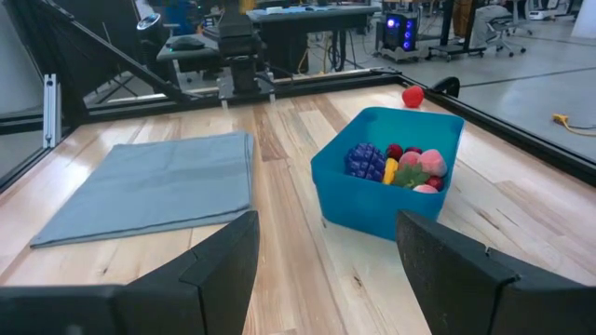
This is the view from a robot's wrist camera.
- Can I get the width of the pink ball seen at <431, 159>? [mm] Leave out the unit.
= 26
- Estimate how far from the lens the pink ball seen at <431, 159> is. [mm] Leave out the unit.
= 338
